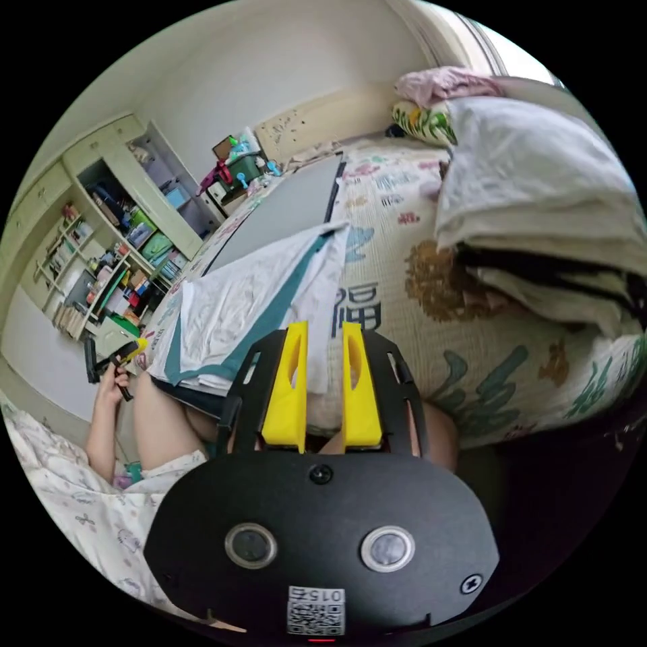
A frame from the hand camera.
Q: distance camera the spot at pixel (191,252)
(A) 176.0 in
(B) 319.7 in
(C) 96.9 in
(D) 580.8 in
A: (C) 96.9 in
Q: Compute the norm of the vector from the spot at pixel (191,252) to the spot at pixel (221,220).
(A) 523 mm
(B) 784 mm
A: (B) 784 mm
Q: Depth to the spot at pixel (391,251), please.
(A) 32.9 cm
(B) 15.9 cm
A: (A) 32.9 cm
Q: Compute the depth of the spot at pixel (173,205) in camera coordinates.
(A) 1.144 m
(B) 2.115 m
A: (B) 2.115 m
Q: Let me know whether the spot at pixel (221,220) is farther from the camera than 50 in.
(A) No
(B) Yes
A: (B) Yes
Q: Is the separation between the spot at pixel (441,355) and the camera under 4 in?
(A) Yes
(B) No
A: (B) No
